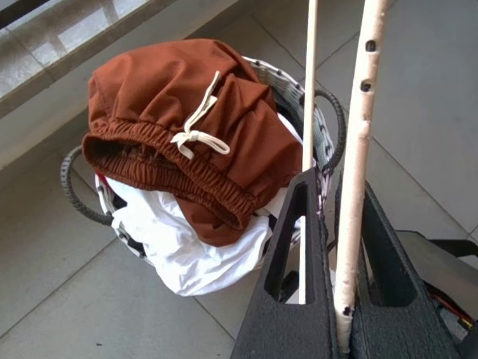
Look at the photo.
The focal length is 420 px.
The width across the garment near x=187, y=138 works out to 294 millimeters.
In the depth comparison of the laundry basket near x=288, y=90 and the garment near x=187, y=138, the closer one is the garment.
